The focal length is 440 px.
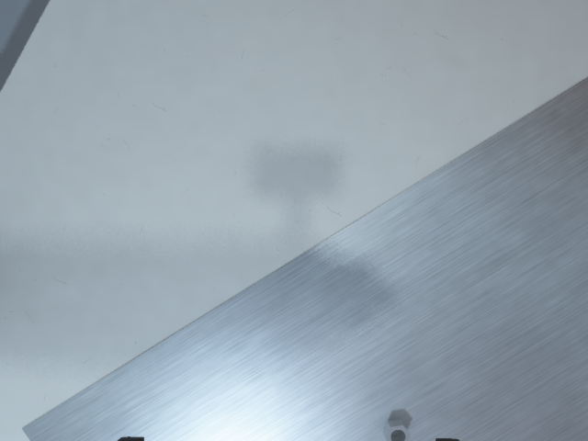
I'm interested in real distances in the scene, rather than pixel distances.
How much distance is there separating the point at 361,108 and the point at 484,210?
136 millimetres

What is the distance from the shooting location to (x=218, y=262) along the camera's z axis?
0.373 meters

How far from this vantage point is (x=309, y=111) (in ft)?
1.196

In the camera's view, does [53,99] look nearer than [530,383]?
Yes

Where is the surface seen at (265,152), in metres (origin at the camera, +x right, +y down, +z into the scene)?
(-0.024, -0.057, 0.367)

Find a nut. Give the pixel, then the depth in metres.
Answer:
(396, 426), 0.375 metres

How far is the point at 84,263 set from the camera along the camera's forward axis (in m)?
0.372

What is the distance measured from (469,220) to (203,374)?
26.4cm

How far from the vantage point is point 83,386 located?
0.380m

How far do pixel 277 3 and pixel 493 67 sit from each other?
0.615 ft

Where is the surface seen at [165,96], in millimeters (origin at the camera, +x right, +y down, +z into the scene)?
(-106, -102, 362)

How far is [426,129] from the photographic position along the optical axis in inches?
14.45

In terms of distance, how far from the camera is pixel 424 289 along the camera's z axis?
0.377 m

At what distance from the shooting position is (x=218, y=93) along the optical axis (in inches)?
14.27

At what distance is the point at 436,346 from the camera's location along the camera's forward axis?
0.381 meters

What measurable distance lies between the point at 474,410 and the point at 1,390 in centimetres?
41.4
